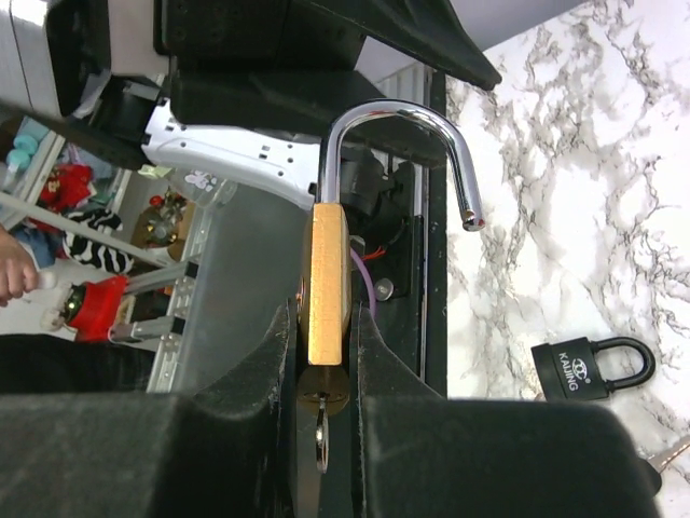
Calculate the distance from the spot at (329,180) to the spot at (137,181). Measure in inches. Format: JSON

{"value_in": 97.8}

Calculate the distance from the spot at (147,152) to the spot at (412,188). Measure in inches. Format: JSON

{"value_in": 12.9}

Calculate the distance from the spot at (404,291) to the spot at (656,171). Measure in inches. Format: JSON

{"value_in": 11.1}

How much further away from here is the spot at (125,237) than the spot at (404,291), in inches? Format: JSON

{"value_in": 67.6}

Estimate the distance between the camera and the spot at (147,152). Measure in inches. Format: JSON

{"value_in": 17.8}

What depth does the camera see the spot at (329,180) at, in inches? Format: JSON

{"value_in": 5.5}

